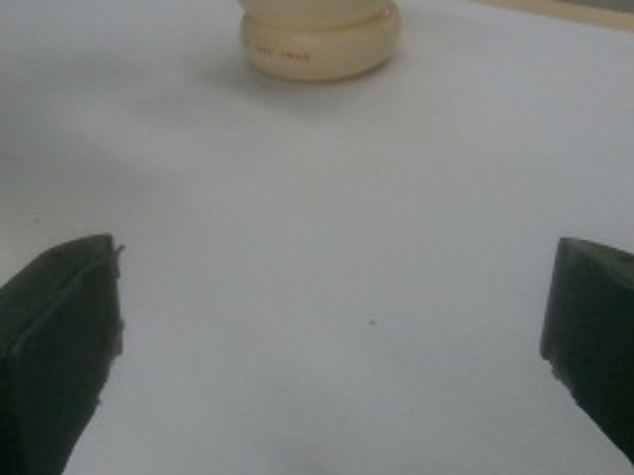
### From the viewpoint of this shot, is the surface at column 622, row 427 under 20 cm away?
Yes

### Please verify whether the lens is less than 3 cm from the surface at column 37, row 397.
No

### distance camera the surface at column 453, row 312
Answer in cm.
19.7

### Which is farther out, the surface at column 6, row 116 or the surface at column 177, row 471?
surface at column 6, row 116

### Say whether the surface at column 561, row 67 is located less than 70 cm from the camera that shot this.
Yes

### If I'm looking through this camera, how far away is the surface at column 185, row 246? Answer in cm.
22.9

